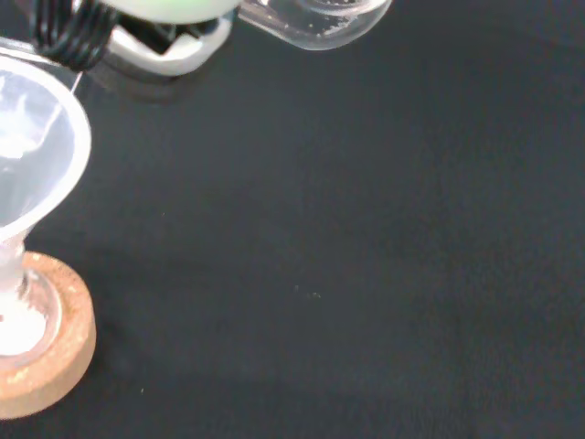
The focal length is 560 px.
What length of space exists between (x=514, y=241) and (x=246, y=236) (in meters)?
0.202

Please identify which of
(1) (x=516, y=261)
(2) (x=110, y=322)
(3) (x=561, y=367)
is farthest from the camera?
(1) (x=516, y=261)

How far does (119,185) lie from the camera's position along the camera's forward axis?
1.227 feet

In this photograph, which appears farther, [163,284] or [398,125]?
[398,125]

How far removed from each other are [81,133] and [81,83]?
0.835 feet

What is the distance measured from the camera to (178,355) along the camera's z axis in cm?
31.8

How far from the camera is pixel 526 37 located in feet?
1.901

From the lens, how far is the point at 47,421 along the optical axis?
28.5 centimetres

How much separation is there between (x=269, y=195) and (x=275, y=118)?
76 mm

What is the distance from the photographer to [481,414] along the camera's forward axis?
0.336 meters

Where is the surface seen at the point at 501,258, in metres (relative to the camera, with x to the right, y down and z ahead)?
(0.150, 0.028, 0.408)

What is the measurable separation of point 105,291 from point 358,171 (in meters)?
0.203

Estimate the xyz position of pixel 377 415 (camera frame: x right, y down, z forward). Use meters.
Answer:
(0.047, 0.112, 0.322)

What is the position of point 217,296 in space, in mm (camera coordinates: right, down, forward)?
(-48, 47, 344)

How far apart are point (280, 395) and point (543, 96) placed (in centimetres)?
38.7

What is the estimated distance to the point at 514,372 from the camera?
35.7 centimetres

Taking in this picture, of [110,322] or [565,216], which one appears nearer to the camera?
[110,322]

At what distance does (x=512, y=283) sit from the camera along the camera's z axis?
1.303 ft

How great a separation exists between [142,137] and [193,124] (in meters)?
0.039

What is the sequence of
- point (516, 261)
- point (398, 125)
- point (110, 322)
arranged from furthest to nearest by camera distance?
point (398, 125) > point (516, 261) > point (110, 322)

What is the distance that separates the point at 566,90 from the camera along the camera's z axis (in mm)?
543

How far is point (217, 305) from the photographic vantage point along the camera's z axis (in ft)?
1.117

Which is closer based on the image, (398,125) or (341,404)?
(341,404)
